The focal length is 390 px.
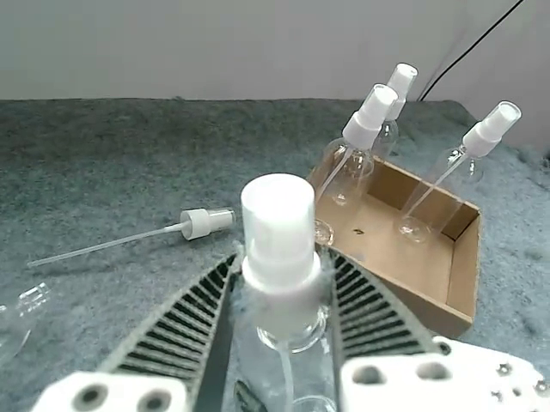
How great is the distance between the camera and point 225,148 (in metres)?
0.412

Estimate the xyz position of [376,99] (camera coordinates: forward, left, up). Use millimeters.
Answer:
(256, -66, 71)

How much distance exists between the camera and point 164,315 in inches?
3.96

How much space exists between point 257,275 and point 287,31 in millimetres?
417

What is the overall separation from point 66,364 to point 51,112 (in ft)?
0.862

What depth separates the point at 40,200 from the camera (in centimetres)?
30.2

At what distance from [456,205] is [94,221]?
301 mm

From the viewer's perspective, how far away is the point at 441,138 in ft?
1.857

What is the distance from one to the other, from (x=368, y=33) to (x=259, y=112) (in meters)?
0.181

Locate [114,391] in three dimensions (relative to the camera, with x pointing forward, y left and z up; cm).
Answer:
(7.4, 3.1, -3.5)

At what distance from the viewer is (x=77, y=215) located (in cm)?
30.0

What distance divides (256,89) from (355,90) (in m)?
0.164

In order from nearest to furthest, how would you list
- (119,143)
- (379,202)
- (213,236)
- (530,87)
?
(213,236) < (119,143) < (379,202) < (530,87)

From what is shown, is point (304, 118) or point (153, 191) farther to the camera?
point (304, 118)

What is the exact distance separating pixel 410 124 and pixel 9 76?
495 millimetres

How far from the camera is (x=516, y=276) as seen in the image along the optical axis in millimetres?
382

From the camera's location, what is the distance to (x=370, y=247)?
357mm

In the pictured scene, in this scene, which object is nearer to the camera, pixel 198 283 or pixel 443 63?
pixel 198 283

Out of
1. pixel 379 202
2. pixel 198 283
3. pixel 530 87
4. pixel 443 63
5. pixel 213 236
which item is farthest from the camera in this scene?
pixel 530 87

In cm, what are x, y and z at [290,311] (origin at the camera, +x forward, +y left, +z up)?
(11.6, -0.4, -3.1)

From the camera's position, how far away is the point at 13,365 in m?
0.214

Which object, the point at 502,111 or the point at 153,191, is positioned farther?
the point at 153,191

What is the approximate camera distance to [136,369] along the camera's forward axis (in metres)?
0.083
